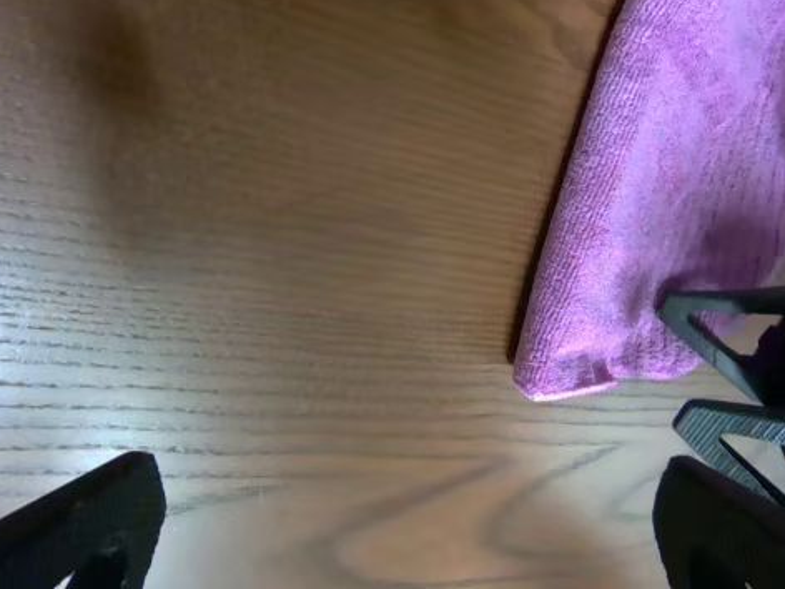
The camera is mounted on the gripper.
Query: How far forward along the gripper's pointing direction does the cloth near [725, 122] sit relative to the gripper's fingertips? Tell me briefly.
Result: About 7.8 inches, forward only.
Query: Calculate the end-effector-frame translation, excluding approach, that aligns the gripper with the cloth. Reply in plain English.
Result: 6.1 inches to the right and 1.2 inches up, then it's aligned.
